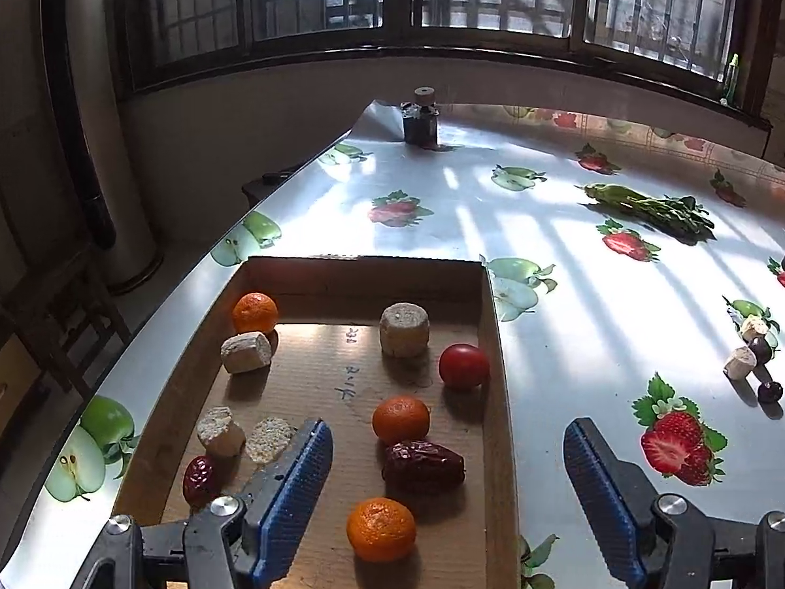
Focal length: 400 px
Query: Would a ruler show the tallest as wider than 0.6 inches?
A. No B. Yes
Result: B
Query: Please report the distance between the lens and the dark red date located at [423, 466].
A. 8 inches B. 4 inches C. 2 inches
Result: A
Query: Which object lies further away from the lens, the tallest or the small red date located at [200, 479]?
A. the small red date B. the tallest
Result: B
Query: Which sits further from the lens, the red tomato or the orange?
A. the orange B. the red tomato
Result: B
